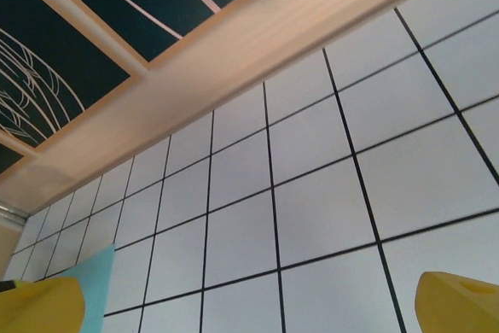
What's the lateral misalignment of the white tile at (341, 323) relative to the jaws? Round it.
8 centimetres right
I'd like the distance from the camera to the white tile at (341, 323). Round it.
27 centimetres
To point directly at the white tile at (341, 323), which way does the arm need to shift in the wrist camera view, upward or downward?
down
